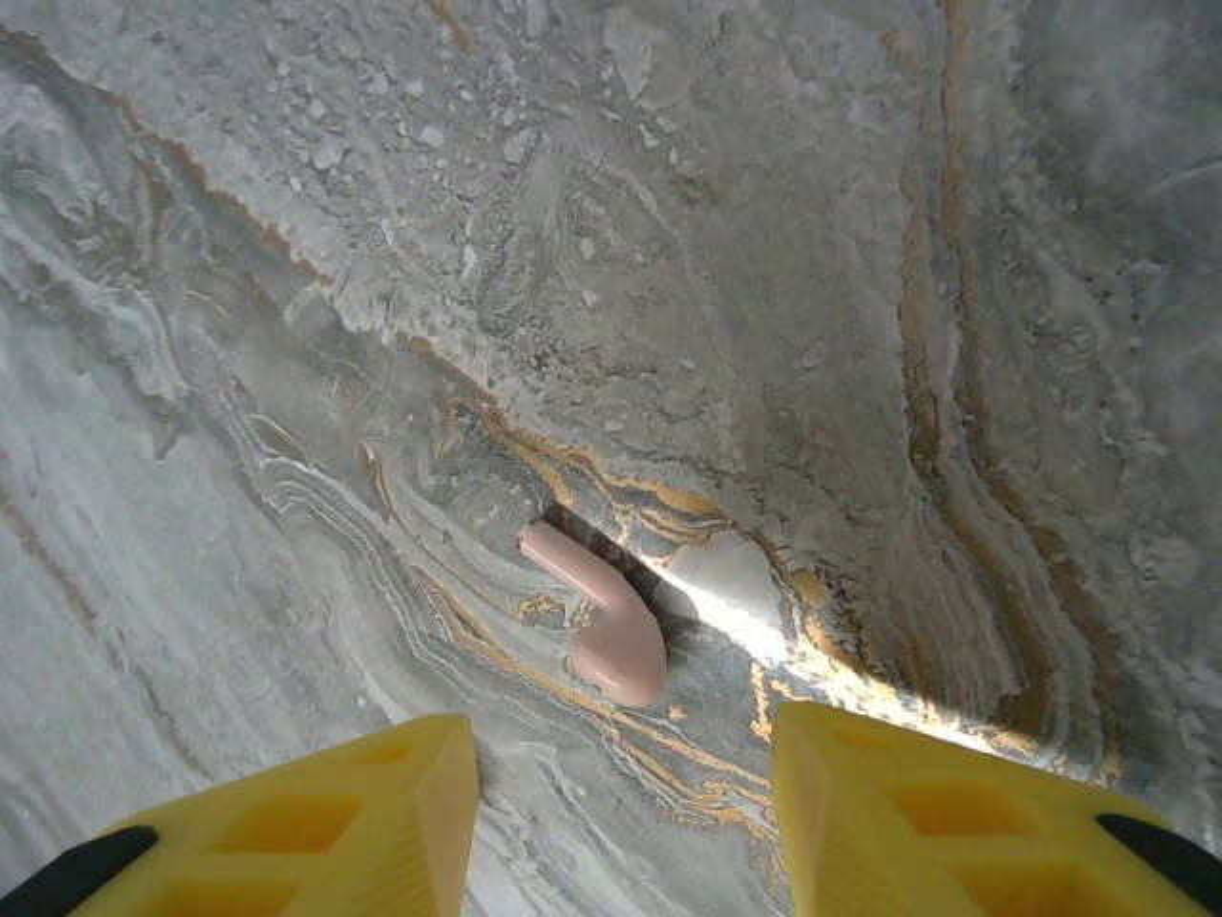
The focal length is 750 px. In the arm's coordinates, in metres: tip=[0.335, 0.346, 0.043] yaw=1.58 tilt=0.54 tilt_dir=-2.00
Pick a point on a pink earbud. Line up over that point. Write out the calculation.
Pink earbud: pixel (602, 621)
Spot straight below the gripper: (698, 654)
Offset right in the picture ≈ -0.016 m
Offset up in the picture ≈ 0.004 m
Picture right, in the arm's axes = (cos(yaw), sin(yaw)) = (cos(1.58), sin(1.58)) = (-0.009, 1.000)
Picture up, in the arm's axes = (-sin(yaw), cos(yaw)) = (-1.000, -0.009)
Move = offset right × picture right + offset up × picture up = -0.016 × (-0.009, 1.000) + 0.004 × (-1.000, -0.009) = (-0.004, -0.016) m
Goal = tip + move = (0.335, 0.346) + (-0.004, -0.016) = (0.331, 0.330) m
Distance to move = √((-0.004)² + (-0.016)²) = 0.016 m
Lined up to begin with (within 0.02 m)? 0.016 < 0.02, so yes
